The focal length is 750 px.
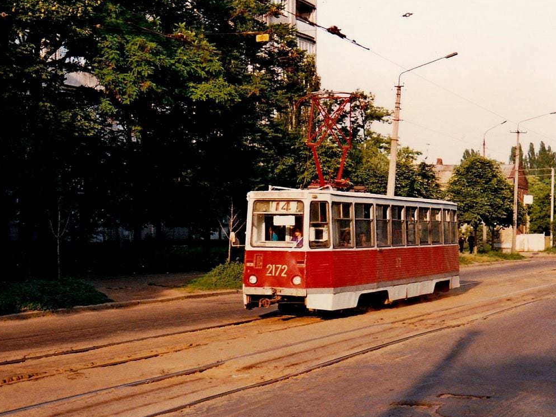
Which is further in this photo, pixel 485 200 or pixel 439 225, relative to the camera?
pixel 485 200

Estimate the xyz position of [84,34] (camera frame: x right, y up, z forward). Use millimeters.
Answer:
(-5463, 4919, 21297)

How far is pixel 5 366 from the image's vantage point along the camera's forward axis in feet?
33.0

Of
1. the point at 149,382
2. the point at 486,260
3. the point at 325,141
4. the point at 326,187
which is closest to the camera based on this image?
the point at 149,382

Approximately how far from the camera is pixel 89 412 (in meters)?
7.49

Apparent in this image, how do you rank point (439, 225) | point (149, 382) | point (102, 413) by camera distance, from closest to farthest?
point (102, 413) < point (149, 382) < point (439, 225)

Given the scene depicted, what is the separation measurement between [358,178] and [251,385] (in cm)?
3367

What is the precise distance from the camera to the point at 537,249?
247 ft

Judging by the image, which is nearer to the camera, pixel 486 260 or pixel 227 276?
pixel 227 276

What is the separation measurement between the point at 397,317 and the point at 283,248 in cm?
310

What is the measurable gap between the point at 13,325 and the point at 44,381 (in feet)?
22.1

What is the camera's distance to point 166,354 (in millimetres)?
11061

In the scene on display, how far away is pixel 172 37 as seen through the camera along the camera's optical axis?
78.8ft

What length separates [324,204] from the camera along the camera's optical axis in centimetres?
1556

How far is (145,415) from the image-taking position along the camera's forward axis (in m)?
7.38

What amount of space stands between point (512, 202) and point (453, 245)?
35.7 meters

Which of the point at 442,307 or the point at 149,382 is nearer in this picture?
the point at 149,382

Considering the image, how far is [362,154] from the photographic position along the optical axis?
2159 inches

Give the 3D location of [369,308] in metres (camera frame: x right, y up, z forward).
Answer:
(2.23, -2.45, 18.34)

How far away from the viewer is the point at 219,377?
30.7 feet

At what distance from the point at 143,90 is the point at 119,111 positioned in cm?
459

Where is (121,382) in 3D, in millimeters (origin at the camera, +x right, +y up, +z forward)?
(-1855, -2059, 8956)

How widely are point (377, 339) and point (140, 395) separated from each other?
5.66 metres
